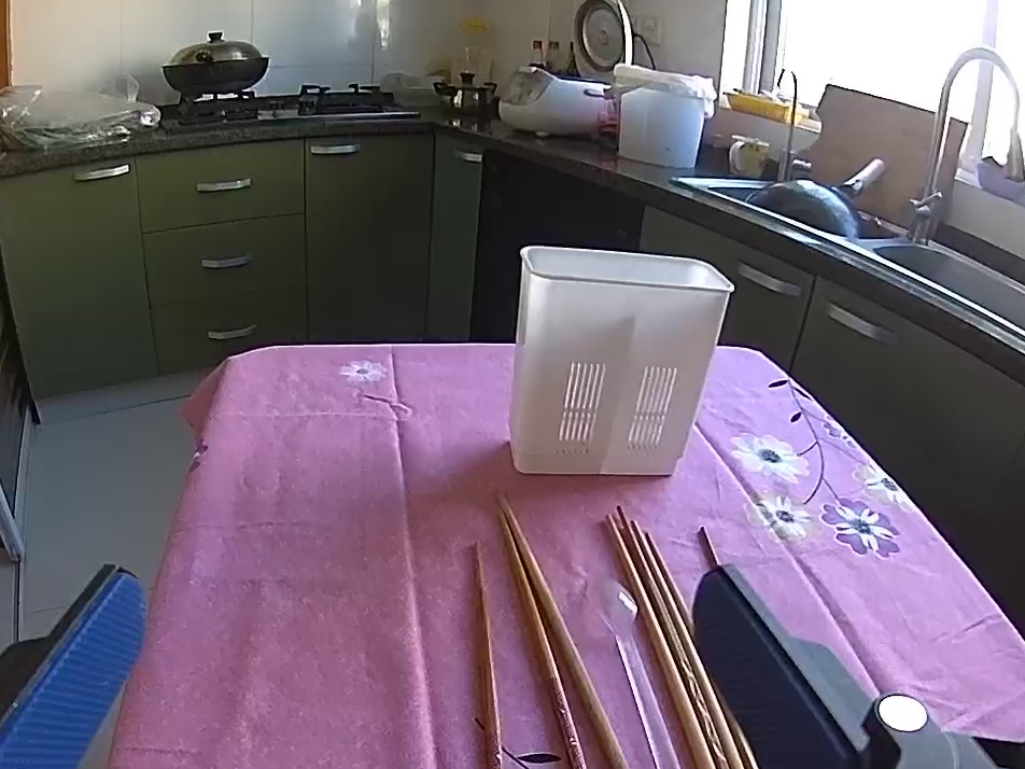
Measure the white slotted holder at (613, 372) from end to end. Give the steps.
Physical size ~ 16.8 cm
Edges: (612, 476), (627, 252)
Apparent size = sqrt((627 - 612)**2 + (476 - 252)**2) = 225 px
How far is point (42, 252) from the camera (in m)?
1.547
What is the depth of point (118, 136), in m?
1.576
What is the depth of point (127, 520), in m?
1.456
